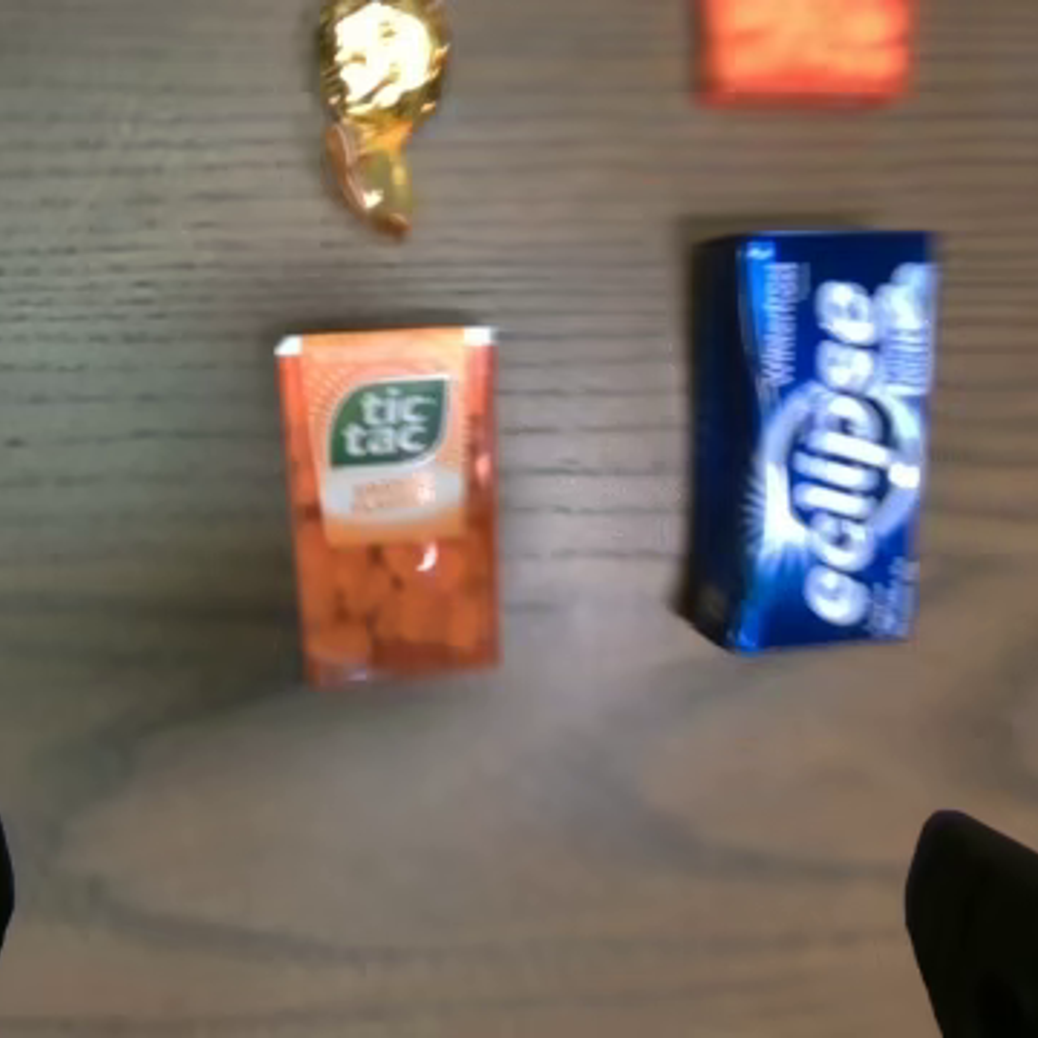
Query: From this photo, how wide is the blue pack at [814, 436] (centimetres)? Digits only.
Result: 4.2
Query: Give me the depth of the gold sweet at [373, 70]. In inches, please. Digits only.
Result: 6.2
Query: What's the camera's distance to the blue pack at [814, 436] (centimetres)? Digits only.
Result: 16.8
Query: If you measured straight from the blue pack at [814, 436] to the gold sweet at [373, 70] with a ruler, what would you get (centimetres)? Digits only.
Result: 10.0
